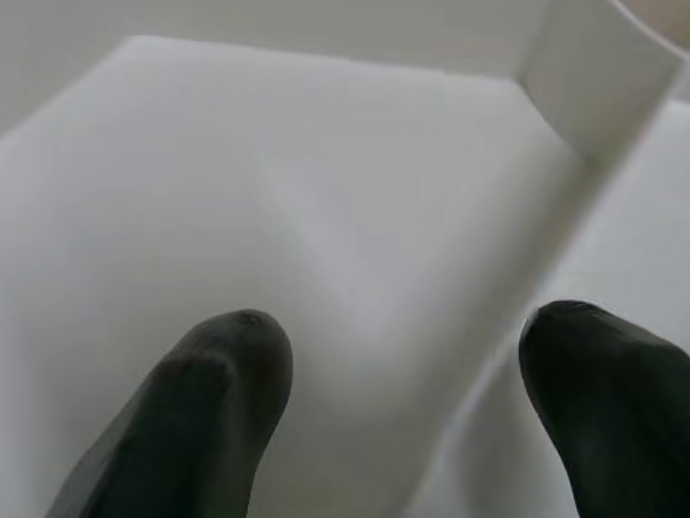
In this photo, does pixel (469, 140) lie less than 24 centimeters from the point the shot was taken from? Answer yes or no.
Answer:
Yes.
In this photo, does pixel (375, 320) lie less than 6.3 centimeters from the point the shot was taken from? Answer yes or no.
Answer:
No.
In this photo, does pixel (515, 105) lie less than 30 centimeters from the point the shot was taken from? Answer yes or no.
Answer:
Yes.
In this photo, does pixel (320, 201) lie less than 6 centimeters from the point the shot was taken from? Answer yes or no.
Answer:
No.
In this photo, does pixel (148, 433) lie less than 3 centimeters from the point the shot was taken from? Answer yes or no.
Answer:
No.
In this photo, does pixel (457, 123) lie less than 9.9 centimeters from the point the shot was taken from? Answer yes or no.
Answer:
No.
